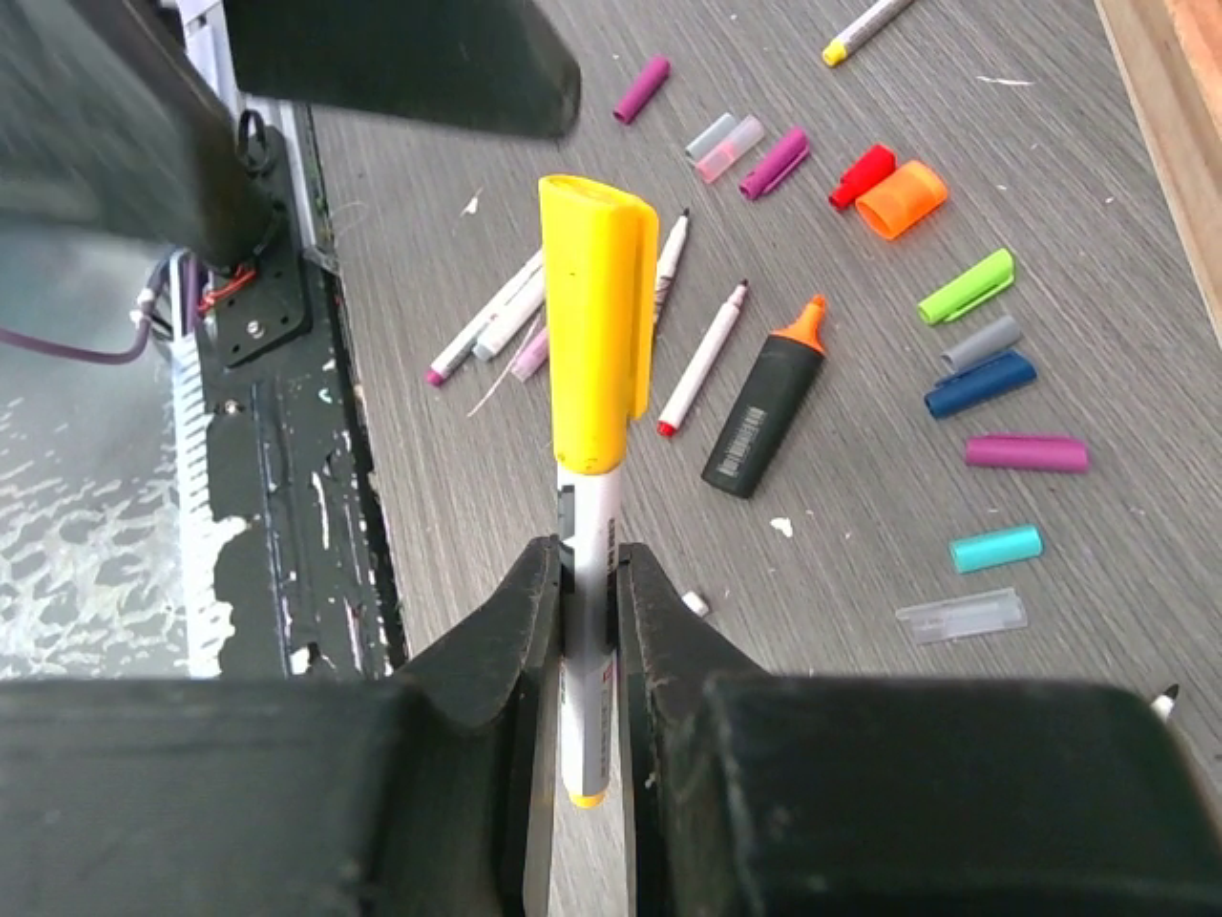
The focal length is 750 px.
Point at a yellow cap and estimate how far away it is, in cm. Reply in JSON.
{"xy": [600, 230], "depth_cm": 9.0}
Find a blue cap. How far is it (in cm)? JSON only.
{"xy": [1007, 371], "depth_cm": 29.9}
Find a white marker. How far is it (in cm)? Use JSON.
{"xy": [455, 352], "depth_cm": 41.3}
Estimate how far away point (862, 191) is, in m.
0.357
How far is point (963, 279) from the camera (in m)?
0.320
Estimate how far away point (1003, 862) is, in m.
0.030
